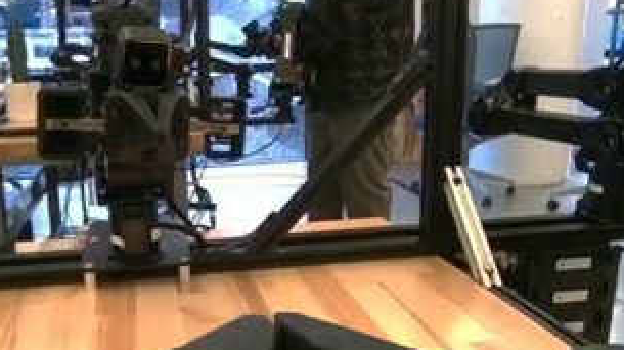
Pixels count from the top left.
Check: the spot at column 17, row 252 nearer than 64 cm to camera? No
